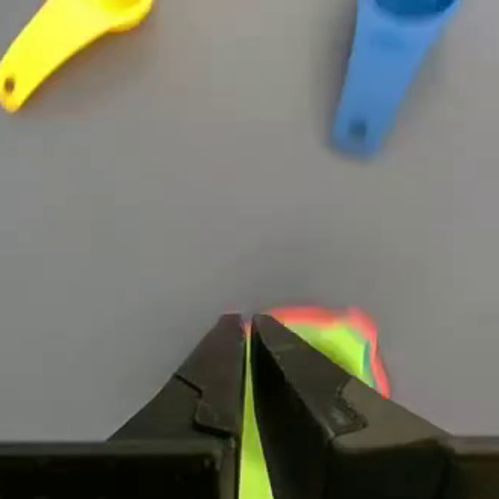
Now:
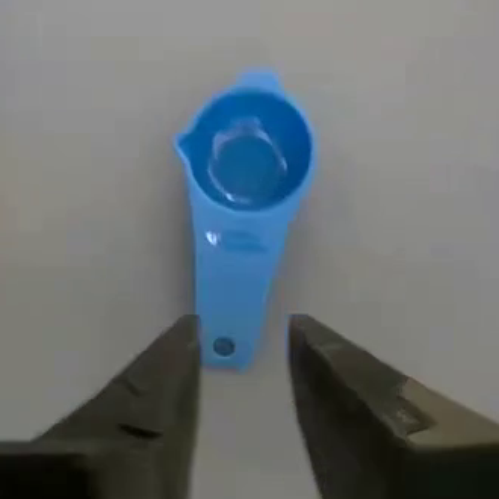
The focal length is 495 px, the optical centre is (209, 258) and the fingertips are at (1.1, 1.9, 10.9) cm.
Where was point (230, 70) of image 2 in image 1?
out of view
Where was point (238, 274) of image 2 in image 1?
[384, 68]
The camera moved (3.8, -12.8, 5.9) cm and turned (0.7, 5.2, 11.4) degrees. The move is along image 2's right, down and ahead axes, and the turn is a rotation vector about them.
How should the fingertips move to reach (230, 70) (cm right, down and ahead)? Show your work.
Same point in image 1: out of view, so can't triangulate
Depth by eye ≈ 26.7 cm
Right of the camera = (x − centre x) × depth / focal length = (230 − 209) × 26.7 / 495 = 1.1 cm
Down from the camera = (y − centre y) × depth / focal length = (70 − 258) × 26.7 / 495 = -10.1 cm
From the fingertips = (right, down, depth) − fingertips = (1.1, -10.1, 26.7) − (1.1, 1.9, 10.9) = (0.0, -12.0, 15.8) cm
Would closing now pinch that exact spot? no
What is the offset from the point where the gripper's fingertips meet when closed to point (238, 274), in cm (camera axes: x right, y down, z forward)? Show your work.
Same point in image 1: (384, 68)
Lens distortion: small
Corrected for the turn = (384, 68) rotated by (-0.7, -5.2, -11.4) degrees = (296, 54)
Disparity in y = 54 − 274 = -220 px
Pixels from centre = 54 − 258 = -204 px
Depth = (focal length × move down − pixels from centre × move ahead) / disparity = (495 × (-12.8) − (-204) × 5.9) / (-220) = (-6336 − (-1203.6)) / (-220) = -5132.4 / (-220) = 23.3 cm
Right of the camera = (x − centre x) × depth / focal length = (238 − 209) × 23.3 / 495 = 1.4 cm
Down from the camera = (y − centre y) × depth / focal length = (274 − 258) × 23.3 / 495 = 0.8 cm
From the fingertips = (right, down, depth) − fingertips = (1.4, 0.8, 23.3) − (1.1, 1.9, 10.9) = (0.3, -1.1, 12.4) cm
Would closing now pinch that exact spot? no
